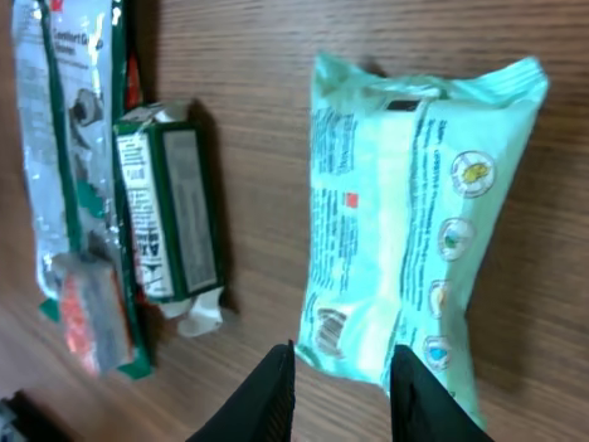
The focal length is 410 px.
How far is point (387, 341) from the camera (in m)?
0.142
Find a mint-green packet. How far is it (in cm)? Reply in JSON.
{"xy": [409, 203], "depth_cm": 12.5}
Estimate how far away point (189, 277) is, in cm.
21.1
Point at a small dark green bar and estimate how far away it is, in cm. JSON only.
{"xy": [176, 215], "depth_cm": 20.4}
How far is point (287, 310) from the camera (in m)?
0.207
